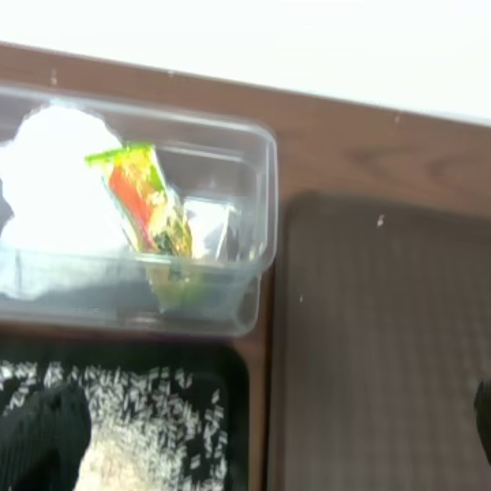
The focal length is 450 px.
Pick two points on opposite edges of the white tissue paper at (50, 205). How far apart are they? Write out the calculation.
True size ≈ 14.0 cm
Edges: (40, 109), (59, 291)
Size in the image = √((59 − 40)² + (291 − 109)²) = 183 px
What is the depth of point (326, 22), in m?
0.482
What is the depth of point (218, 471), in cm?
30.0
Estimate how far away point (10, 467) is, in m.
0.069
